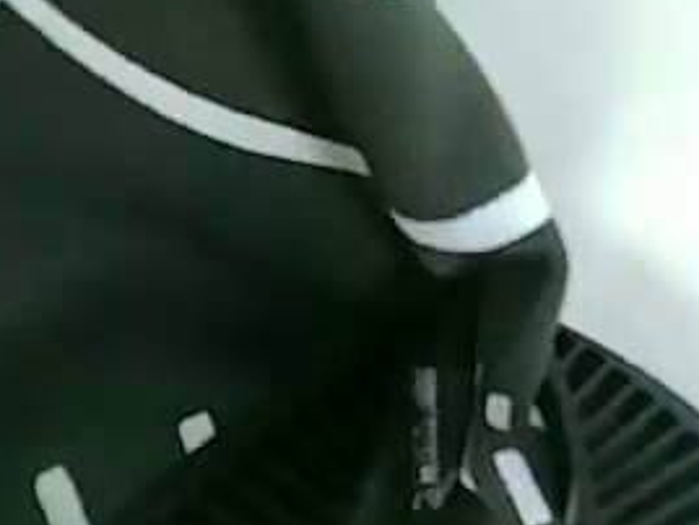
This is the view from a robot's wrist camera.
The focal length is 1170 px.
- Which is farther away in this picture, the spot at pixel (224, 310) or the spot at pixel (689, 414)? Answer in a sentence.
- The spot at pixel (224, 310) is further.
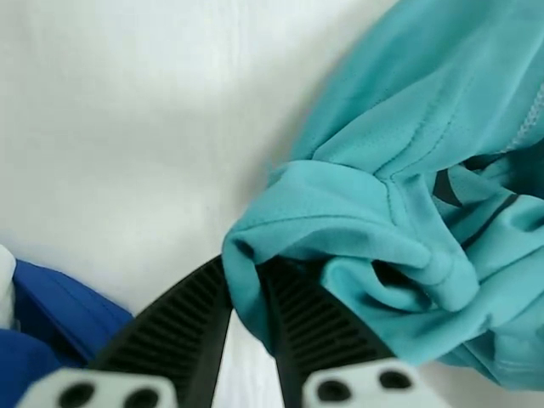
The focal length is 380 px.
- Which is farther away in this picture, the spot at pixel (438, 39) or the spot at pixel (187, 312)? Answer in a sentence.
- The spot at pixel (438, 39) is further.
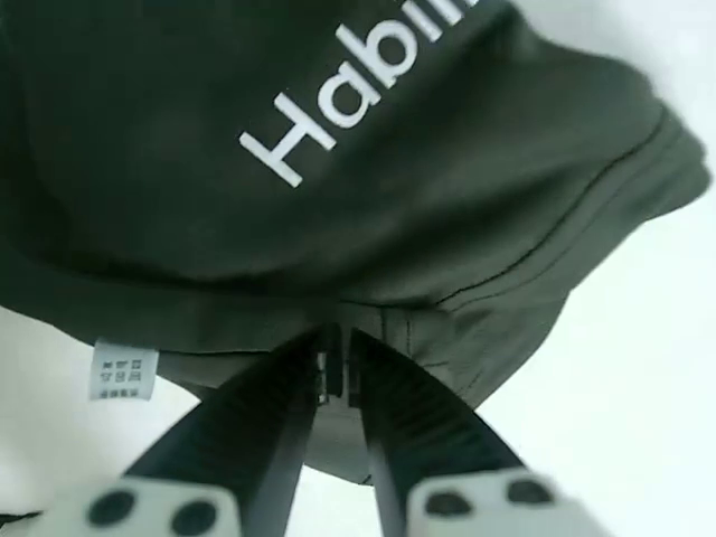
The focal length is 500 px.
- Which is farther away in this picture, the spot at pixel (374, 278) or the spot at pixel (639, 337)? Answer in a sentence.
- The spot at pixel (639, 337) is further.
